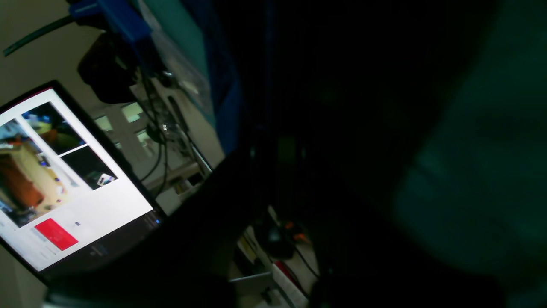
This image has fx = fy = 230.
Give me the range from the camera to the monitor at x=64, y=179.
I'd estimate 54.6 centimetres.
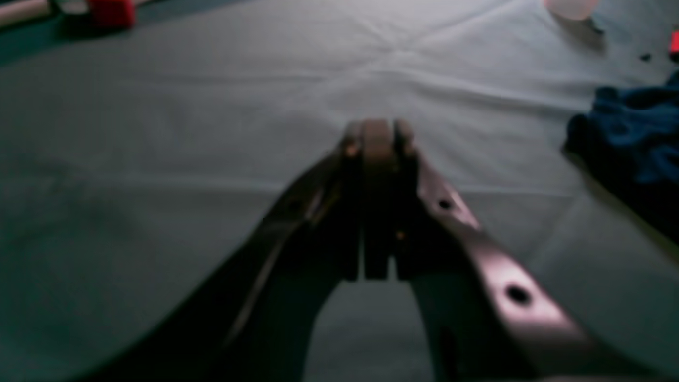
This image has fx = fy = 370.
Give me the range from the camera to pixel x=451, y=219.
I'd estimate 7.8 centimetres.
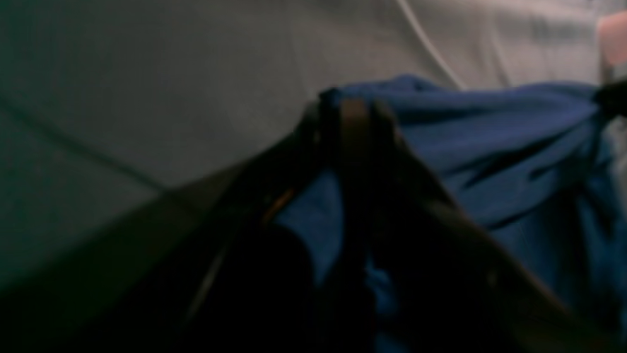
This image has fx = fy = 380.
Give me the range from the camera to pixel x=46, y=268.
I'd estimate 11.1 centimetres.
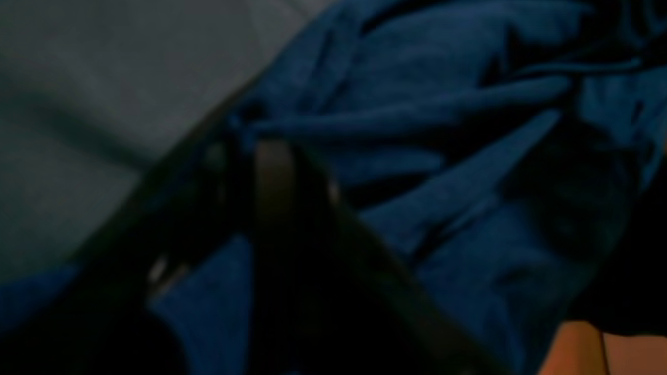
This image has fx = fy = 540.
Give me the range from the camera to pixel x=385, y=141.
I'd estimate 17.4 centimetres.
